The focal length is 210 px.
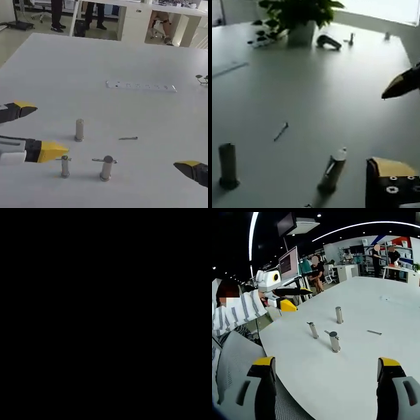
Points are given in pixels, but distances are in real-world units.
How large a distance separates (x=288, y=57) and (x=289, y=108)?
0.369 meters

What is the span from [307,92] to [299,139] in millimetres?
191

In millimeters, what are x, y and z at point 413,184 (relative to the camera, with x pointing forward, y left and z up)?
(93, -53, -42)

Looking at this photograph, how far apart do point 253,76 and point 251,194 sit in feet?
1.276

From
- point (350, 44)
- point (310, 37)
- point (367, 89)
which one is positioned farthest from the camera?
point (350, 44)

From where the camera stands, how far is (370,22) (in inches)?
92.17

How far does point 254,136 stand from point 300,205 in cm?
15.0

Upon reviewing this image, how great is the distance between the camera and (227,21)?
152.7 centimetres

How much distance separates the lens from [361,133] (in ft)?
1.307

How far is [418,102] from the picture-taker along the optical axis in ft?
1.861

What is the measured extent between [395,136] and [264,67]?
0.440 meters

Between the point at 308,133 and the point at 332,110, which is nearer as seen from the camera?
the point at 308,133

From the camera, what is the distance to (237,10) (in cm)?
161.3

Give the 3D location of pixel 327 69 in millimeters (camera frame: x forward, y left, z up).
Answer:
(702, -42, 118)

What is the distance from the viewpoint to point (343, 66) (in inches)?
29.64

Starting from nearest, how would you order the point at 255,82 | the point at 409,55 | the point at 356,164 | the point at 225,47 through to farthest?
the point at 356,164 < the point at 255,82 < the point at 225,47 < the point at 409,55

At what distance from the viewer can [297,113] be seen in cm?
42.5

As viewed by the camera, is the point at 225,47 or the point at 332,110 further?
the point at 225,47

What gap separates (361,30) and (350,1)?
31.94 inches

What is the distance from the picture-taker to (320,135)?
0.371 meters

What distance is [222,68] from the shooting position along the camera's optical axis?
56.7cm

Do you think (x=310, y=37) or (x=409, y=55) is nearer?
(x=310, y=37)

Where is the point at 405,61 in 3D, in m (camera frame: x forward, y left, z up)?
(1.000, -0.481, 0.199)
